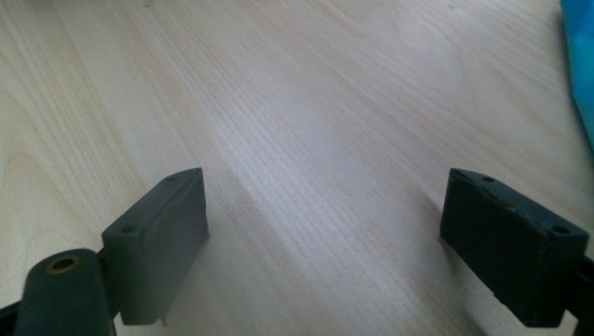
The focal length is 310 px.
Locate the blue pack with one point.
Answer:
(580, 69)

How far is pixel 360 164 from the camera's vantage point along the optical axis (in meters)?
0.114

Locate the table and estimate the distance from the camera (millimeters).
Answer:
(280, 105), 128 millimeters

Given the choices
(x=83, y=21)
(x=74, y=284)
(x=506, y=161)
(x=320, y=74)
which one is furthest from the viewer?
(x=83, y=21)

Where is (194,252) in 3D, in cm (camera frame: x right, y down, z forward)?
(-2.9, 2.4, 8.7)

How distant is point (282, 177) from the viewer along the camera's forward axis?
4.39 inches

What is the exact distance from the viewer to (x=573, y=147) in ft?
0.383

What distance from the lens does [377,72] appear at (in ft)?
0.449

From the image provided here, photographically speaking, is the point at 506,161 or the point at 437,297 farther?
the point at 506,161

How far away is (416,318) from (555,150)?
87 millimetres

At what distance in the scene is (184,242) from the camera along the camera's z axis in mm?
75

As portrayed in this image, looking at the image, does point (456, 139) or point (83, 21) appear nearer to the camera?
point (456, 139)

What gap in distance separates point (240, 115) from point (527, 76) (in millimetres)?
128

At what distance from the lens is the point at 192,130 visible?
0.401 feet

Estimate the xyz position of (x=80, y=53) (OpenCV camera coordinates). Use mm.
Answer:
(-104, -55, 145)

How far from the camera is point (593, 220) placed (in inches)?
4.04

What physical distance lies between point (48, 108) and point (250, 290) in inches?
4.58

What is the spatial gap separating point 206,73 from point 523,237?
5.07 inches

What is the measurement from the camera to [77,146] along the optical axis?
0.390 ft
